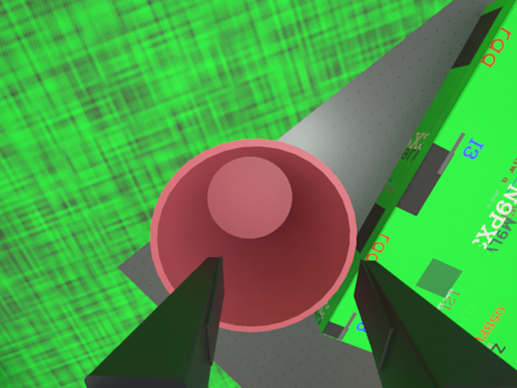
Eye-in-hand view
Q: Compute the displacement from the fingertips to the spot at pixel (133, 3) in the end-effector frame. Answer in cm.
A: Looks like 8.7cm to the left, 9.5cm up and 12.3cm forward.
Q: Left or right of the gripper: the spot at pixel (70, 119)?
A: Left, judging by the image.
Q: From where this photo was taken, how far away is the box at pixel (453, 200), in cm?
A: About 19.1cm.
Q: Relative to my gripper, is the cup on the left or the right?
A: Pretty sure it's left.
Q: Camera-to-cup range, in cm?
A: Depth: 21.3cm.
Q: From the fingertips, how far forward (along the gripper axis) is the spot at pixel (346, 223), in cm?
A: About 3.3cm, forward only.
